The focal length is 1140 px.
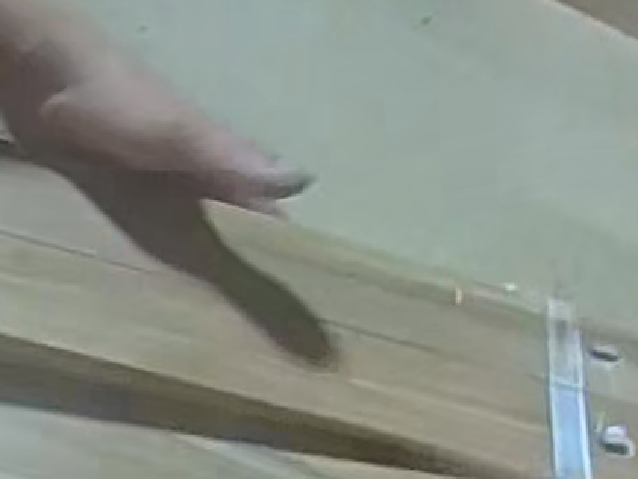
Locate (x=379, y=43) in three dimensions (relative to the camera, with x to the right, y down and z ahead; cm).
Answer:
(3.9, -12.8, 73.8)

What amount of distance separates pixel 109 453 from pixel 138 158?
0.123m

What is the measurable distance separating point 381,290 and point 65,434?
0.156 metres

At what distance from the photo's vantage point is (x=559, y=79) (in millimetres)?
730

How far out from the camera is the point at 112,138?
18.95 inches

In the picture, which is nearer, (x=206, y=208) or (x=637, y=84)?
(x=206, y=208)

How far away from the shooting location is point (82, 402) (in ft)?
1.518

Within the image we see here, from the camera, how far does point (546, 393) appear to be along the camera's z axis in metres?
0.531

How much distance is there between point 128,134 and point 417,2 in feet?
1.081

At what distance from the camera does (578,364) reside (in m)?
0.547

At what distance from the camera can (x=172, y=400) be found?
47.2cm

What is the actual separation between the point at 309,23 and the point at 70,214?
31.3 centimetres

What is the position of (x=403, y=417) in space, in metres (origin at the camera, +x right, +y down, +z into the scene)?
(0.036, 0.076, 0.507)

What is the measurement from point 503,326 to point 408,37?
26.5 cm

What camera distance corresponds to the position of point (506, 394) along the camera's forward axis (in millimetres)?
526

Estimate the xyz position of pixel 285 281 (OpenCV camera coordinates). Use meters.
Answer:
(-0.015, 0.018, 0.507)

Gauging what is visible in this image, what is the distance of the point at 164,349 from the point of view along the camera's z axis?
473 mm

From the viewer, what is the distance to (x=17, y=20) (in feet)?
1.497
